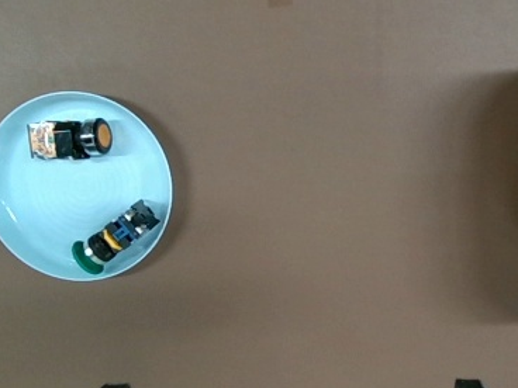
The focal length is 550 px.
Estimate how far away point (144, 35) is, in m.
0.523
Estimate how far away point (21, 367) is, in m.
0.569
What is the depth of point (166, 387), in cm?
57.3
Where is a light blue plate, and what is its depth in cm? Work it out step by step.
Position in the image: (42, 204)
Edges: (6, 117), (145, 255)
Size in pixels = √((145 - 6)² + (255 - 117)²) = 196 px
True size ≈ 18.4 cm
Distance from the camera = focal length · true size / size in pixels = 550 · 18.4 / 196 = 51.6 cm
